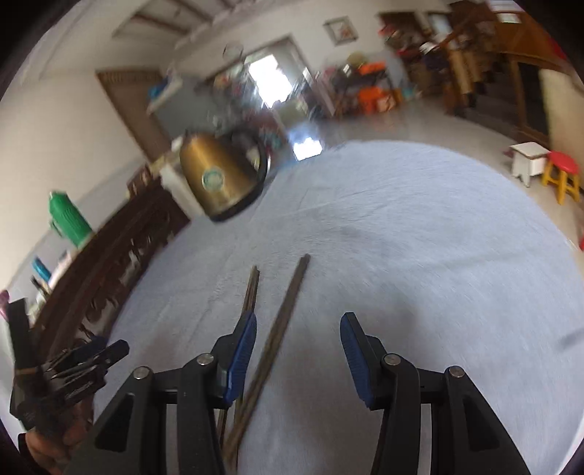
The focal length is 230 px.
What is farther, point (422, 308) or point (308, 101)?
point (308, 101)

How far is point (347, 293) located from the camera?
0.210 metres

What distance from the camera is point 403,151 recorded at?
0.364 meters

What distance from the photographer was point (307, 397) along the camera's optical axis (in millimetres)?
153

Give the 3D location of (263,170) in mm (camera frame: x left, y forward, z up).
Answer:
(79, 509, 211)

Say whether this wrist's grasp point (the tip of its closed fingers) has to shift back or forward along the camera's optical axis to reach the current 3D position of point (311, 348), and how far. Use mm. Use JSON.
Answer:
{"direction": "forward", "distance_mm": 56}

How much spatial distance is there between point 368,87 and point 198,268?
4051mm

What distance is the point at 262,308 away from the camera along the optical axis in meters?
0.247

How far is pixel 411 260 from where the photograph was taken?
0.199m

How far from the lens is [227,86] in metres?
3.228

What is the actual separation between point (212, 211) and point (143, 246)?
1.218ft

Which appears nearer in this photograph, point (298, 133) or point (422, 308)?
point (422, 308)

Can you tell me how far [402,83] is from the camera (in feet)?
9.582

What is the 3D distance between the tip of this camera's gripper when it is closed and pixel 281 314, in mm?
103

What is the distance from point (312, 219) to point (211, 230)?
278mm

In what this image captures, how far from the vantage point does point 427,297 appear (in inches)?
6.53

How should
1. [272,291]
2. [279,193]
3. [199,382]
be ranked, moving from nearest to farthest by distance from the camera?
1. [199,382]
2. [272,291]
3. [279,193]

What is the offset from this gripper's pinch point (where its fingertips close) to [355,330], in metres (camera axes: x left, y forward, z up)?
(-0.025, -0.036, 0.004)

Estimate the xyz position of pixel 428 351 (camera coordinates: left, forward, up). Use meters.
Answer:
(-0.098, 0.135, -0.070)

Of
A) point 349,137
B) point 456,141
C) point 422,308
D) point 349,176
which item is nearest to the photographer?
point 422,308

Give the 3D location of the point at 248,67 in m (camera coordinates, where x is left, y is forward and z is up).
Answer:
(0.905, 3.046, 3.608)

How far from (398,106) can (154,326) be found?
4.263 m

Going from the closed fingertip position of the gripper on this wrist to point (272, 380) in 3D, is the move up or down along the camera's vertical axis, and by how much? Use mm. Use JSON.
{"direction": "down", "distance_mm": 72}

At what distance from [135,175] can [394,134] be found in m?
2.473

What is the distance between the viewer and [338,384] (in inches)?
5.94

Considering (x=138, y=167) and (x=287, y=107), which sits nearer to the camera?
(x=138, y=167)

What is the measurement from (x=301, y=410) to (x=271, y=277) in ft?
0.548
